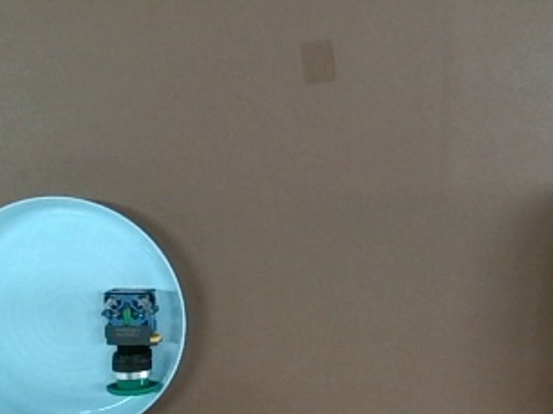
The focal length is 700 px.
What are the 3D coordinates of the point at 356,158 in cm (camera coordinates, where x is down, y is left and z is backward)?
(-3.6, -6.1, -53.2)

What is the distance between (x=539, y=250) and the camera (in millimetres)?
526

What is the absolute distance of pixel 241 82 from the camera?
1.754 ft

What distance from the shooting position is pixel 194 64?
0.536m

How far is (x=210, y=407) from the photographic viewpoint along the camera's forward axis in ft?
1.794

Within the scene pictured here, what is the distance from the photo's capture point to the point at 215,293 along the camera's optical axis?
1.781 feet

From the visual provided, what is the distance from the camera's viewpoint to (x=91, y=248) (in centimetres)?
54.4

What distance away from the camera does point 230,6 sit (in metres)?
0.533

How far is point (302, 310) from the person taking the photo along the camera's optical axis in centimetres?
53.9

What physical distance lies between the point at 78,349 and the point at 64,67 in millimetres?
211

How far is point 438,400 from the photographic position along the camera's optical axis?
0.536 m

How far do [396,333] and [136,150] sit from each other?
0.791 feet

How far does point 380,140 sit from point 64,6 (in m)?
0.248

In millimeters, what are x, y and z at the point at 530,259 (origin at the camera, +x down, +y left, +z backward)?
(40, -197, -527)

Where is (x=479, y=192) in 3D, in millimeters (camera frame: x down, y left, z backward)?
(-11, -155, -527)

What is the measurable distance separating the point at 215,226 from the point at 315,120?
0.359 feet

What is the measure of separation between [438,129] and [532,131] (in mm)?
71

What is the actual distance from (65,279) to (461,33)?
349 mm
